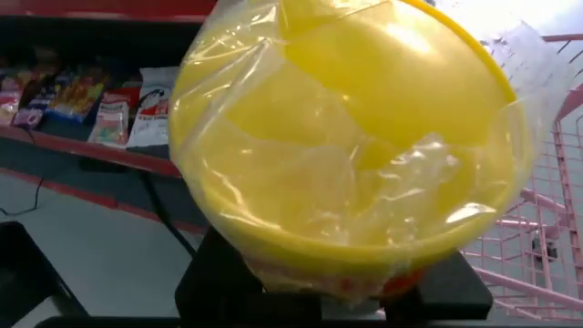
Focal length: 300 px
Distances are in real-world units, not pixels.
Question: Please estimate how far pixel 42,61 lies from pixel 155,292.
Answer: Just about 873 millimeters.

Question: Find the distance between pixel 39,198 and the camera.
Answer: Depth: 1330 millimeters.

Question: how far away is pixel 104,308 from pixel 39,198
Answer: Roughly 645 millimeters.

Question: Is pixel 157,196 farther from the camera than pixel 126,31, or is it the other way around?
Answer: That's pixel 157,196.

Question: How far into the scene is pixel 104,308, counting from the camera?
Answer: Its depth is about 1051 millimeters.

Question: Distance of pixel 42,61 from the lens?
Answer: It's 1009 millimeters away.

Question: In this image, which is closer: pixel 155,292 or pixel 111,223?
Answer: Pixel 155,292 is in front.

